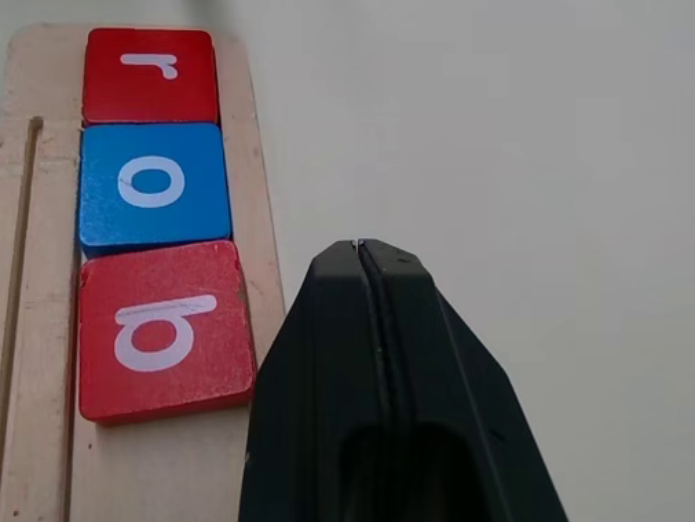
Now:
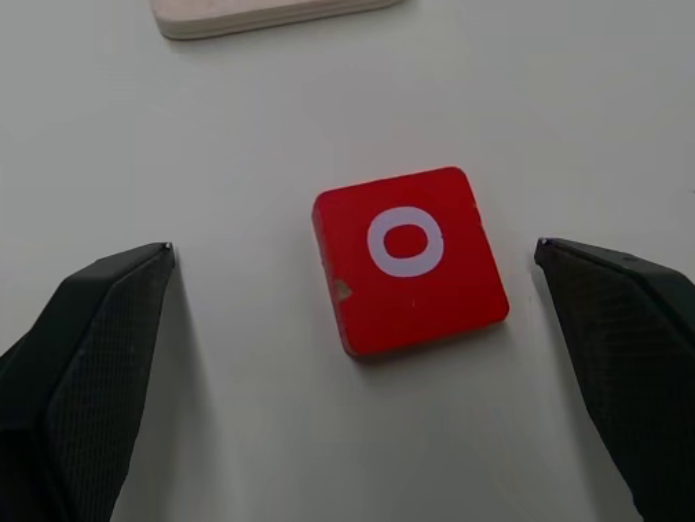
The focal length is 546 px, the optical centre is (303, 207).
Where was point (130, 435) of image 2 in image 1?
on the gripper
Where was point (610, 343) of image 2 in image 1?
on the gripper
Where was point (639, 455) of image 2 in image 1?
on the gripper
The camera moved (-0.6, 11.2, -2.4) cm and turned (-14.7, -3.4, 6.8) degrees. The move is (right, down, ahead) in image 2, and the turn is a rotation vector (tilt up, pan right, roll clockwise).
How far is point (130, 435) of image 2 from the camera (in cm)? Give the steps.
Match in image 1: it moves with the camera, so can't triangulate
Depth ≈ 7.9 cm
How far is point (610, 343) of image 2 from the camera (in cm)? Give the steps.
Match in image 1: it moves with the camera, so can't triangulate
Depth ≈ 8.0 cm
